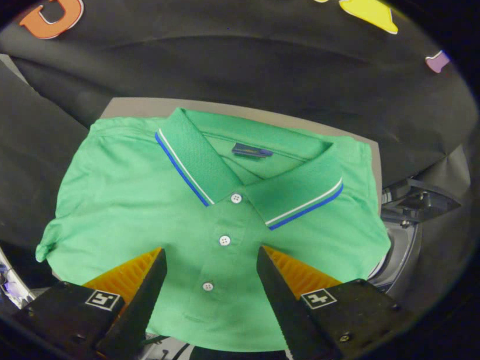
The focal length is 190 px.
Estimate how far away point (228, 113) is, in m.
0.19
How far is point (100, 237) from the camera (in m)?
0.14
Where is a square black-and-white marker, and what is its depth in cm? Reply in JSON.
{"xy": [103, 300], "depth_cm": 5.4}
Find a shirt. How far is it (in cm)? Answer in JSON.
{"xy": [162, 222], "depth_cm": 14.1}
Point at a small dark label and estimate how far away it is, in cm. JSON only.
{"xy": [251, 151], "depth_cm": 14.5}
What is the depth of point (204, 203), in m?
0.14
